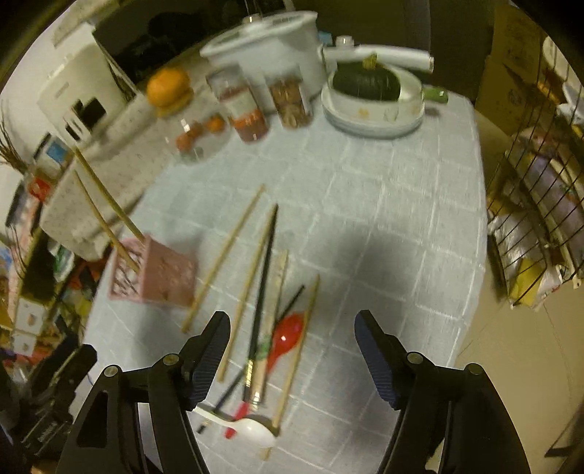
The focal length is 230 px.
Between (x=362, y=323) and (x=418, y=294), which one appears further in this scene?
(x=418, y=294)

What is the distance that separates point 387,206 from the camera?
0.25 meters

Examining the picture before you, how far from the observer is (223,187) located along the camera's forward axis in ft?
1.09

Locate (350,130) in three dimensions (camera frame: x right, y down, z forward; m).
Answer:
(0.087, -0.190, 0.293)

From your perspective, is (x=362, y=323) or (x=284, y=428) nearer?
(x=362, y=323)

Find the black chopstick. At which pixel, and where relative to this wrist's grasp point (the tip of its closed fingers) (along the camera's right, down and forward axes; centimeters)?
(265, 270), offset (-3.4, -2.0, 13.5)

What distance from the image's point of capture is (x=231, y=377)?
0.23 metres

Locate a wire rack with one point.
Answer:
[537, 226]

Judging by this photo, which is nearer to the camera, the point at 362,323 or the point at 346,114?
the point at 362,323

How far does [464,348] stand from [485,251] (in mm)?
307

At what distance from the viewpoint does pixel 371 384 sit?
0.19 m

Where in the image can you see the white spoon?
[256, 432]

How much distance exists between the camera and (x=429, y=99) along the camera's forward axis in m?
0.23

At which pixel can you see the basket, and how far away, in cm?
(157, 274), 21.6 cm

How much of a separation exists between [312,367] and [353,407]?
64 millimetres

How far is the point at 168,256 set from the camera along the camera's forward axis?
0.24m

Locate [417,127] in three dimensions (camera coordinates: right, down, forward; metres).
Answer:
(0.203, -0.211, 0.282)

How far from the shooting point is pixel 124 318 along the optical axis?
0.997ft

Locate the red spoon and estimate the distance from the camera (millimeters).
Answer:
(287, 337), 226 millimeters

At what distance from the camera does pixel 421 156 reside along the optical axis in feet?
0.86

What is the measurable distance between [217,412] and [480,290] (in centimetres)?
34.7

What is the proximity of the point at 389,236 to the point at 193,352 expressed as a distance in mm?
231
